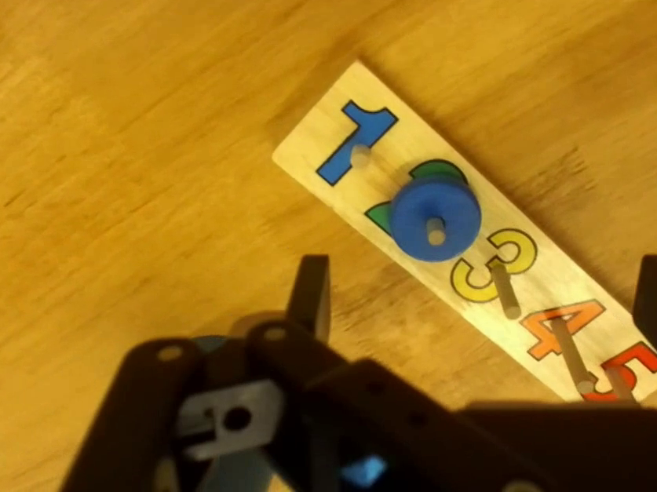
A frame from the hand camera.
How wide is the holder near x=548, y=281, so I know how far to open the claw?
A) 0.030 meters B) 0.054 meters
B) 0.054 meters
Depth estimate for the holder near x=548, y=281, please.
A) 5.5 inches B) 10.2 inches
B) 10.2 inches
